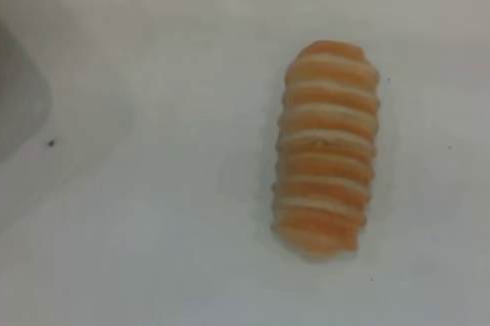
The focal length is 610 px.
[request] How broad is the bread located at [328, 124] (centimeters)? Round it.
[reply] About 6 centimeters.
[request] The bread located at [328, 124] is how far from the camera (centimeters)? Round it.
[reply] About 38 centimeters.
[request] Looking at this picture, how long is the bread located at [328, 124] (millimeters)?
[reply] About 145 millimeters.
